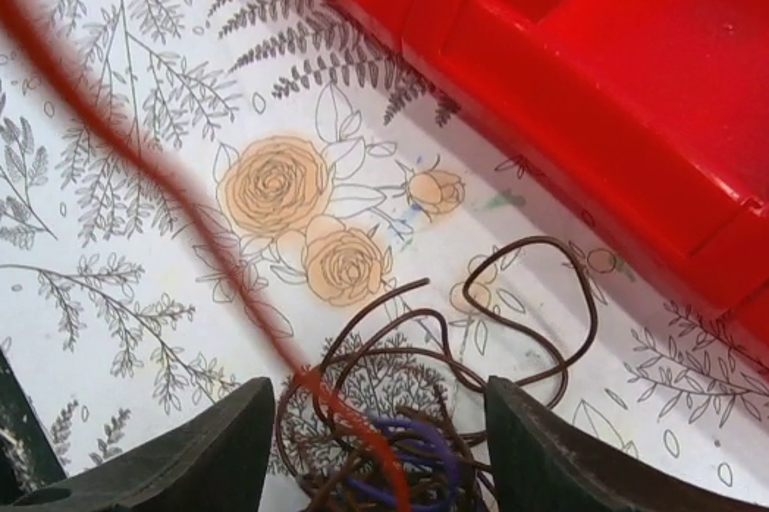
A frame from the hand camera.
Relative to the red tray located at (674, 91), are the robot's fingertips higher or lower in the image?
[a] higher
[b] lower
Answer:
[b] lower
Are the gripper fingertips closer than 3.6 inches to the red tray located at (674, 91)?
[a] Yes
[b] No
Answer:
[b] No
